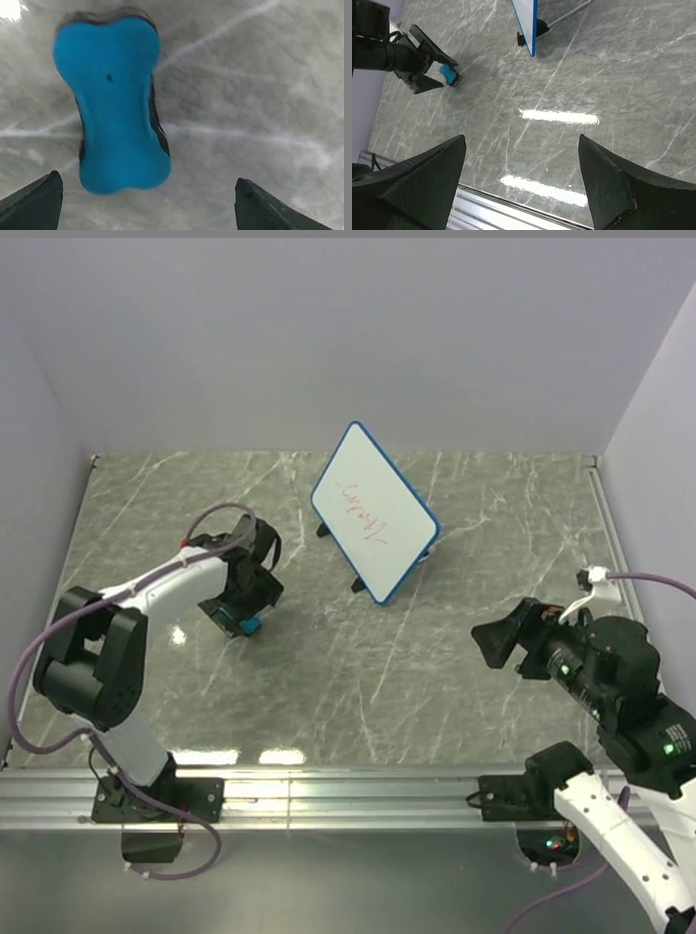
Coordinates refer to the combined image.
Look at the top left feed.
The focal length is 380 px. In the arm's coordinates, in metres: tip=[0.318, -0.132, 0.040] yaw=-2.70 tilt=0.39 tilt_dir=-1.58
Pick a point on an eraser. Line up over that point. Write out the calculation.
Eraser: at (113, 104)
Where the gripper would land: (144, 171)
Offset right in the picture ≈ -0.011 m
Offset up in the picture ≈ 0.032 m
Picture right, in the arm's axes = (cos(yaw), sin(yaw)) = (cos(-2.70), sin(-2.70)) = (-0.904, -0.427)
Picture up, in the arm's axes = (-sin(yaw), cos(yaw)) = (0.427, -0.904)
Move = offset right * picture right + offset up * picture up = -0.011 * (-0.904, -0.427) + 0.032 * (0.427, -0.904) = (0.024, -0.024) m
New position = tip + move = (0.318, -0.132) + (0.024, -0.024) = (0.342, -0.156) m
Distance to move = sqrt(0.024^2 + (-0.024)^2) = 0.034 m
Already lined up (within 0.02 m)? 0.034 >= 0.02, so no
